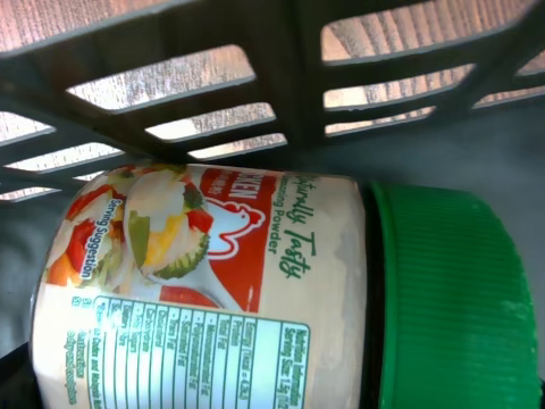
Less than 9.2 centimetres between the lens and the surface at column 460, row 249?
yes
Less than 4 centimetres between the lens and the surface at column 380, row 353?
no
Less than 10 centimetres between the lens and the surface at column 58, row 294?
yes
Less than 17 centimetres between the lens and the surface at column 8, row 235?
yes
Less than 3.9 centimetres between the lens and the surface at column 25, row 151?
no
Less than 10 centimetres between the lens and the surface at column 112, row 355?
yes
